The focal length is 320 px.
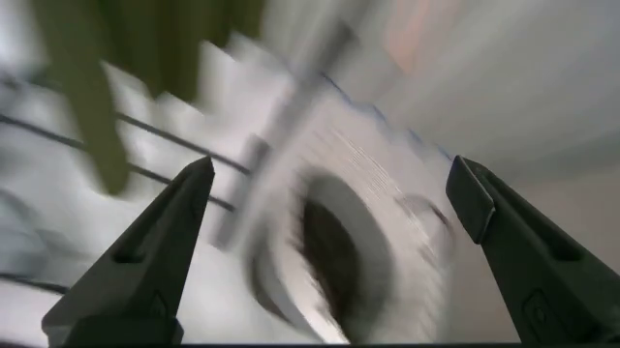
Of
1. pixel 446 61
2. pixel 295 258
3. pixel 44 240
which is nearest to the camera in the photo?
pixel 295 258

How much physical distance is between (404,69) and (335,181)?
58.8 centimetres

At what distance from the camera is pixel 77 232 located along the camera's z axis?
84.8 centimetres

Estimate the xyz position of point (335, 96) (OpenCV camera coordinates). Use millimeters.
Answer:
(128, -347, 1397)

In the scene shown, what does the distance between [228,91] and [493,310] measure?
4.008 ft

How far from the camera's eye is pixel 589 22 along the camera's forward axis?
0.810m

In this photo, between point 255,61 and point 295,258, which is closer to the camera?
point 295,258

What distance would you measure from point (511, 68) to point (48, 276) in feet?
4.794

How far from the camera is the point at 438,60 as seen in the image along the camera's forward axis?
107.4 cm

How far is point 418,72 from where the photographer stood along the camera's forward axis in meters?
1.159

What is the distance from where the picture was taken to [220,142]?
1.096 meters

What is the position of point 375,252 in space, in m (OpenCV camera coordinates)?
(0.191, 0.221, 0.875)

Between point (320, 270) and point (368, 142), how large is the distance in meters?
0.628

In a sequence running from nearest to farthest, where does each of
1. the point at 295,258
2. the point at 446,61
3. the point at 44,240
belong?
the point at 295,258, the point at 44,240, the point at 446,61

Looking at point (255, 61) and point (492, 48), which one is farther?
point (255, 61)

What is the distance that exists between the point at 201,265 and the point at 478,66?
1.096m

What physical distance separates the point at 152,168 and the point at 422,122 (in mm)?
1077

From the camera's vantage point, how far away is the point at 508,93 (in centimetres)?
107.2

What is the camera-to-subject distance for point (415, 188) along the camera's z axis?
1406 millimetres

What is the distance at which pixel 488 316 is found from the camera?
3.463 ft

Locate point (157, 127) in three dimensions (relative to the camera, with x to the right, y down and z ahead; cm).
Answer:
(-49.2, -15.4, 102.6)

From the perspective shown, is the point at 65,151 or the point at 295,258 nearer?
the point at 295,258

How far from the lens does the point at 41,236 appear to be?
81.1cm
